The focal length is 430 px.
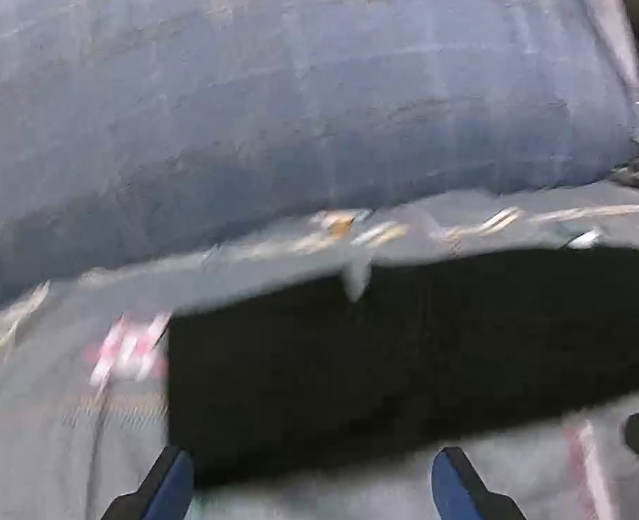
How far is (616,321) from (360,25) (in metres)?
0.393

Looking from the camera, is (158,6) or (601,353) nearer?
(601,353)

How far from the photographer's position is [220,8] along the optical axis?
400 mm

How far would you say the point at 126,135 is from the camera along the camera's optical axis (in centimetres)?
41.0

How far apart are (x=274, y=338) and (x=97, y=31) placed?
1.275 feet

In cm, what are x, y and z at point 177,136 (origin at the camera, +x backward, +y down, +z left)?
(-42.5, -13.5, 14.7)

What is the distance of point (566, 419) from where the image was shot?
0.234 m

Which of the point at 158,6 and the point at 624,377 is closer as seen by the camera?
the point at 624,377

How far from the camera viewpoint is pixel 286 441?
0.665 feet

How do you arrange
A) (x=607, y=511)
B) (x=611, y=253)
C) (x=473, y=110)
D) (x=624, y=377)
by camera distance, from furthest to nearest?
(x=473, y=110), (x=611, y=253), (x=624, y=377), (x=607, y=511)

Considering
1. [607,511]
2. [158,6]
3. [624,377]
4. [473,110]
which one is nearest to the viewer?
[607,511]

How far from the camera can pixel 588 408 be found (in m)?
0.238

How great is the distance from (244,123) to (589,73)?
0.507 meters

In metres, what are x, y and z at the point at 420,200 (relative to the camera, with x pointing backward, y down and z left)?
(-0.505, -0.073, -0.120)

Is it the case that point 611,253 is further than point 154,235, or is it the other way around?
point 154,235

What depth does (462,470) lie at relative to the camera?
0.093 m

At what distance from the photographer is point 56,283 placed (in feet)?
1.416

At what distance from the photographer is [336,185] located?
0.491 m

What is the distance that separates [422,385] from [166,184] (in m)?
0.338

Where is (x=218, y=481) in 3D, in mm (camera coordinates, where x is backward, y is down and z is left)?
(-219, 126, 59)

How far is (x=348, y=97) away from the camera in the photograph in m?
0.456

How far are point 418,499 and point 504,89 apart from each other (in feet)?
1.610

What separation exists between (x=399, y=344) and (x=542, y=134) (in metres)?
0.435
